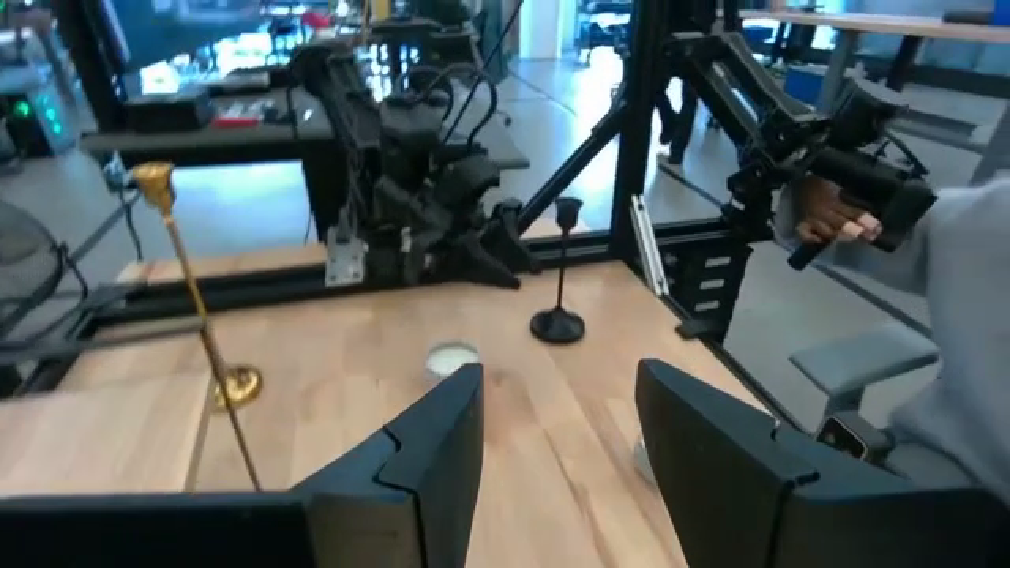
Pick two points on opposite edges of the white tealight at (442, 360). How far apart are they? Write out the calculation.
Physical size ~ 5.5 cm
Opposite edges: (426, 369), (472, 347)
Size in the image = sqrt((472 - 426)**2 + (369 - 347)**2) = 51 px
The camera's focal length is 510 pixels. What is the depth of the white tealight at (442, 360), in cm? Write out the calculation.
Depth = focal length * physical size / size in the image = 510 * 5.5 / 51 = 55.0 cm
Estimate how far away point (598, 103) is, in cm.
477.5
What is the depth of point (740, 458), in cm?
6.7
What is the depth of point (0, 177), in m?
3.615
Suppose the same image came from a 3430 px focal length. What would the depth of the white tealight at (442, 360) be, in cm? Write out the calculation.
Depth = focal length * physical size / size in the image = 3430 * 5.5 / 51 = 369.9 cm
